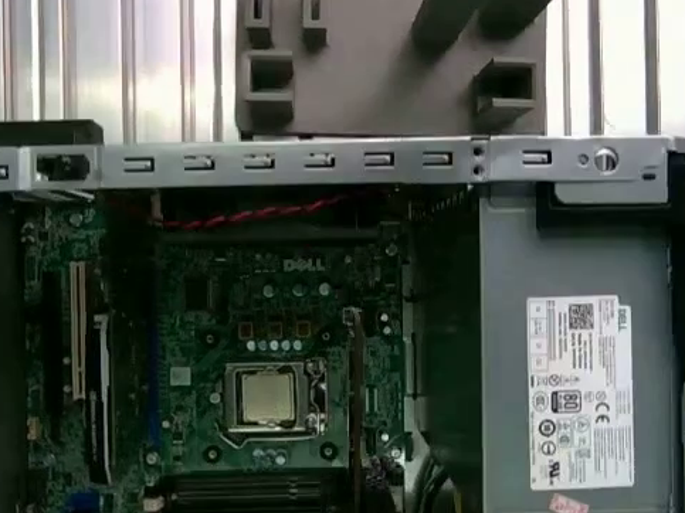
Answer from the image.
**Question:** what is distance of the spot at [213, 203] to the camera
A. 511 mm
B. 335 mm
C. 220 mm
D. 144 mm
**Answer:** C.

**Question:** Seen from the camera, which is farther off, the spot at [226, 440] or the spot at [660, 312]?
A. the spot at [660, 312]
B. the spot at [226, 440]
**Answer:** B.

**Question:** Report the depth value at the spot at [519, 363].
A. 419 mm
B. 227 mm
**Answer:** B.

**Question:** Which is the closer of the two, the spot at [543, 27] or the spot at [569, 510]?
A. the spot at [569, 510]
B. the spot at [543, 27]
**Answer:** A.

